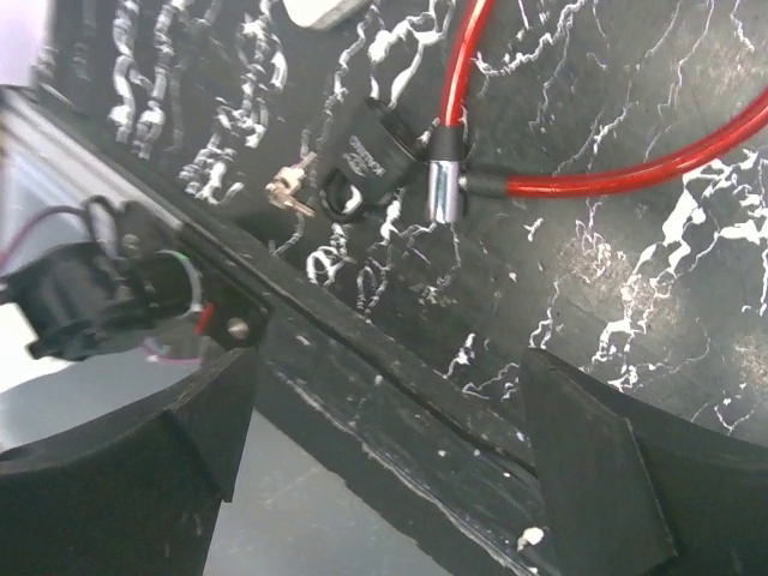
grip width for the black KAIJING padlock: 5.4 cm
